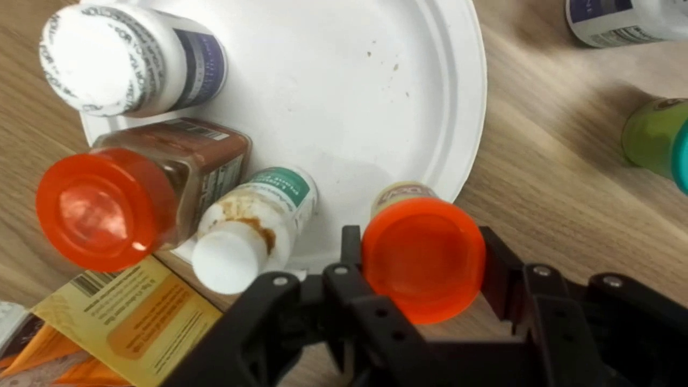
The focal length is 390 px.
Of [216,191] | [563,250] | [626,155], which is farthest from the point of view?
[563,250]

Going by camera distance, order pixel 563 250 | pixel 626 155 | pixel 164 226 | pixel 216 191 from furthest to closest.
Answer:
pixel 563 250
pixel 626 155
pixel 216 191
pixel 164 226

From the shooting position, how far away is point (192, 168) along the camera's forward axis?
0.163 metres

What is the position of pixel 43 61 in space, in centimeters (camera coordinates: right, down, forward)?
(-11.1, -5.0, 14.6)

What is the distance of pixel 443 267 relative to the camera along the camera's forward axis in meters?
0.155

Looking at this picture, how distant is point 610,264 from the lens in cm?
24.1

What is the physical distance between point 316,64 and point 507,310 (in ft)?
0.518

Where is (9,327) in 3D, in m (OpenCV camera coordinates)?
(-0.161, 0.063, 0.189)

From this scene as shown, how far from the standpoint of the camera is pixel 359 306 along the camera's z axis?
98 mm

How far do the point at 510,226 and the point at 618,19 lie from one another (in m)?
0.120

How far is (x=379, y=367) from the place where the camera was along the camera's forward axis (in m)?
0.081

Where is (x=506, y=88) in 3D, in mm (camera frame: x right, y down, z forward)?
(88, -59, 216)

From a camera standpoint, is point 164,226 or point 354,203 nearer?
point 164,226

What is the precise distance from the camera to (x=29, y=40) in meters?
0.229

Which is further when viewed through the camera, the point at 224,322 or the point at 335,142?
the point at 335,142

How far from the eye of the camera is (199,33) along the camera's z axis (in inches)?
7.67

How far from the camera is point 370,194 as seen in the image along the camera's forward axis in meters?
0.239

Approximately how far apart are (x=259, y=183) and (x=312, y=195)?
46 mm

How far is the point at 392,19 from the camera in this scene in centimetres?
20.7

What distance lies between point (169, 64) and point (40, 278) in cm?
21.7

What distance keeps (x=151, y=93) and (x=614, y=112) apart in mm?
231

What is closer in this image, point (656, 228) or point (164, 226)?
point (164, 226)

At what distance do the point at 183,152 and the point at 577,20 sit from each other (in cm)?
19.4
